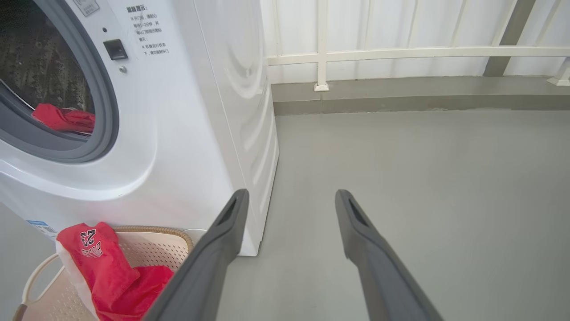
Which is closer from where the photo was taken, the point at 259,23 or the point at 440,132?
the point at 259,23

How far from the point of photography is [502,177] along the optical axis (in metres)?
0.661

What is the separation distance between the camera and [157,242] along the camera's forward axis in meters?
0.479

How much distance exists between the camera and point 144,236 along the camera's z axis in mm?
471

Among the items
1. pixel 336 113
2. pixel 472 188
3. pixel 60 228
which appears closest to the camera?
pixel 60 228

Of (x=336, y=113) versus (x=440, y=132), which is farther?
(x=336, y=113)

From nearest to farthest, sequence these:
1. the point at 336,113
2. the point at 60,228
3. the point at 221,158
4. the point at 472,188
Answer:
the point at 221,158
the point at 60,228
the point at 472,188
the point at 336,113

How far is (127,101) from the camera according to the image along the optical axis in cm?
29.7

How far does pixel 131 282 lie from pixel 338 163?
26.75 inches

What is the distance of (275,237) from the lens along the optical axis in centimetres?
58.5

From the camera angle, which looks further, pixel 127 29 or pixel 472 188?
pixel 472 188

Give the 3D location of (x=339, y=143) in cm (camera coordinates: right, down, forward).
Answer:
(22.3, -14.3, 89.9)

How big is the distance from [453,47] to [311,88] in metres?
0.690

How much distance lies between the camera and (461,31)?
968mm

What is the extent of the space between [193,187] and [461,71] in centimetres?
144.7

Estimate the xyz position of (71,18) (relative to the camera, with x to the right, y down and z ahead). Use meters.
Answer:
(-0.245, -0.183, 0.232)

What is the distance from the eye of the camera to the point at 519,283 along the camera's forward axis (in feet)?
1.406

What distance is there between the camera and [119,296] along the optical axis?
0.411m

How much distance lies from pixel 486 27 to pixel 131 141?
1.462 metres

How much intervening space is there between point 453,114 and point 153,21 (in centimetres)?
120.3

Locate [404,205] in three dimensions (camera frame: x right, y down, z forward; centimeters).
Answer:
(34.1, 7.8, 62.2)

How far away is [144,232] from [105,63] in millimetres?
340

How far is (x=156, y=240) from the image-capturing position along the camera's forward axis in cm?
47.6
